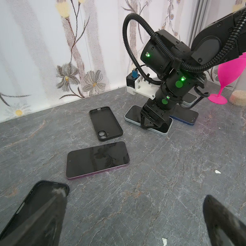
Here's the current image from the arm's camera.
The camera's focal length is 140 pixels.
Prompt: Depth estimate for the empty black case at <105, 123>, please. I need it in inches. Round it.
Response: Somewhere near 17 in.

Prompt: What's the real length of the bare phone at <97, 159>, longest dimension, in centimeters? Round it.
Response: Probably 15 cm.

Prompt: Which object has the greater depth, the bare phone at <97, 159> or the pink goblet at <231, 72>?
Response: The pink goblet, by depth.

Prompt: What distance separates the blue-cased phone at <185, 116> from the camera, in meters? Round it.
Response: About 0.47 m.

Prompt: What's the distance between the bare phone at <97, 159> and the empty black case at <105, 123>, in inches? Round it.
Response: Approximately 5 in.

